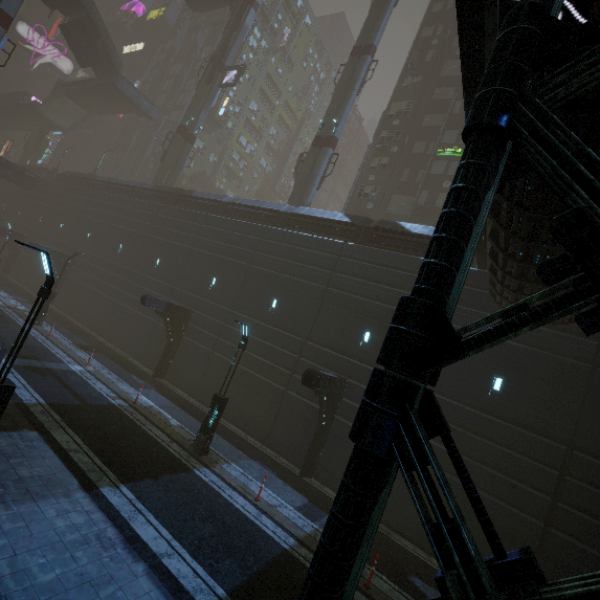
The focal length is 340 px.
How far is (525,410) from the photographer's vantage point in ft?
42.3

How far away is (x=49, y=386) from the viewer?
14.8 metres

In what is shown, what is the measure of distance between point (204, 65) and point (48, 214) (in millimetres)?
32006

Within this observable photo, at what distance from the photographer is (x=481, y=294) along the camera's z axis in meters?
14.7

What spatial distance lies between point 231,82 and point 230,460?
3820cm

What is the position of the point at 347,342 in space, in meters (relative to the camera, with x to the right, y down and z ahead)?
(2.48, 2.23, 17.32)

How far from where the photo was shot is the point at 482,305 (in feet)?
47.7

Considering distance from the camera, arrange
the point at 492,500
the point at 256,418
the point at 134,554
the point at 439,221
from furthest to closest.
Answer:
the point at 256,418, the point at 492,500, the point at 134,554, the point at 439,221

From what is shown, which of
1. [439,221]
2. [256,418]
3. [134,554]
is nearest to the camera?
[439,221]

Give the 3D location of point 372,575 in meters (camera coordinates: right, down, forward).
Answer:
(2.13, 8.06, 9.72)

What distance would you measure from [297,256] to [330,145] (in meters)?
12.6

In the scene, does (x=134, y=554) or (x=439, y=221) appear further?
(x=134, y=554)

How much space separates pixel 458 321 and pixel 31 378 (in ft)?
62.0

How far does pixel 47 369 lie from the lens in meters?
16.7

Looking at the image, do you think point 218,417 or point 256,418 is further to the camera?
point 256,418

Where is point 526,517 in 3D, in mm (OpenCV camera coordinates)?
(8219, 7897, 11831)

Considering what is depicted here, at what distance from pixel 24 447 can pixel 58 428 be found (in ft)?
5.60

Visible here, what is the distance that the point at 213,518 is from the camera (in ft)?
33.4

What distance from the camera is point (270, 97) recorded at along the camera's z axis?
59.5m

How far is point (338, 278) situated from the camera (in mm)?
18417

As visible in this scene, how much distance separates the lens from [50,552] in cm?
712

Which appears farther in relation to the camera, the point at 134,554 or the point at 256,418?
the point at 256,418

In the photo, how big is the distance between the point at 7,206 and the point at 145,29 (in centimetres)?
4807
